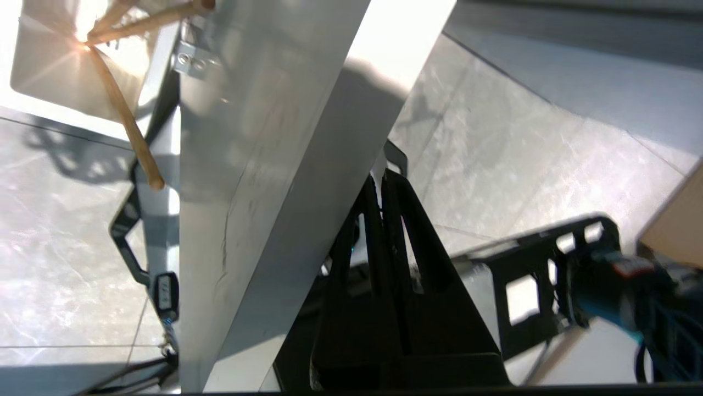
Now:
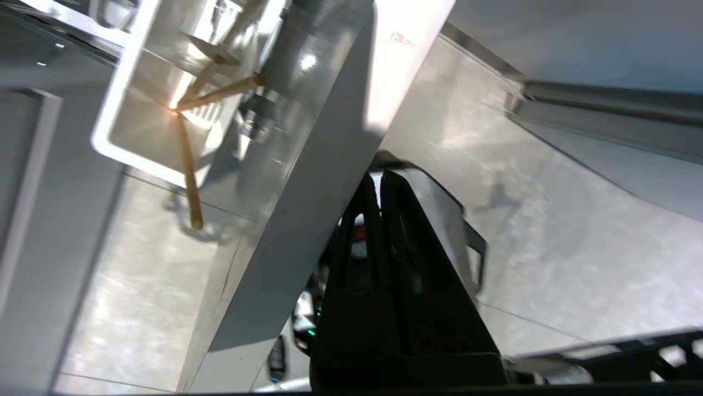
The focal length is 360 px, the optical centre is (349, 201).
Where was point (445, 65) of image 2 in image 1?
out of view
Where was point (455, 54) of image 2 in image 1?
out of view
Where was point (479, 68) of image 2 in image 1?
out of view
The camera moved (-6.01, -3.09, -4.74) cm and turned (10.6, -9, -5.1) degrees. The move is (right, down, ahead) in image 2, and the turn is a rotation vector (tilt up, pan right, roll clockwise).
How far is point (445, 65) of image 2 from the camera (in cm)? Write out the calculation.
Same point in image 1: out of view, so can't triangulate
Depth ≈ 87.2 cm
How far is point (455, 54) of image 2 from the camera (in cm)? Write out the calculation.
Same point in image 1: out of view, so can't triangulate
Depth ≈ 86.8 cm
